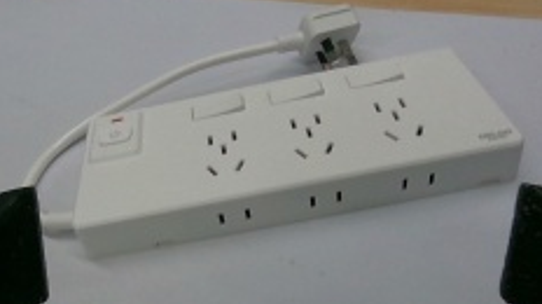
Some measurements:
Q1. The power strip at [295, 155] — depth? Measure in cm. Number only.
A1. 24.7

